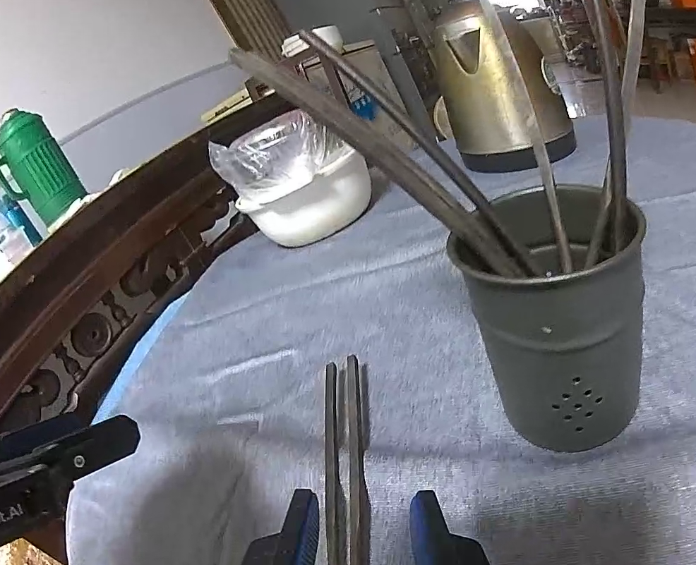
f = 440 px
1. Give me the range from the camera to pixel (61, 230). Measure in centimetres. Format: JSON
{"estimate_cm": 50.7}
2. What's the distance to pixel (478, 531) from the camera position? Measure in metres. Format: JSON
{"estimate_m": 0.169}
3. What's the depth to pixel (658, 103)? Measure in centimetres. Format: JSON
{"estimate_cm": 240.8}
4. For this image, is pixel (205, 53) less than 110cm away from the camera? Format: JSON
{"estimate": false}
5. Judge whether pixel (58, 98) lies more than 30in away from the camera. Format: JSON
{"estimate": true}
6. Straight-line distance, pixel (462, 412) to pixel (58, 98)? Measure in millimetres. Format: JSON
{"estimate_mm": 1914}
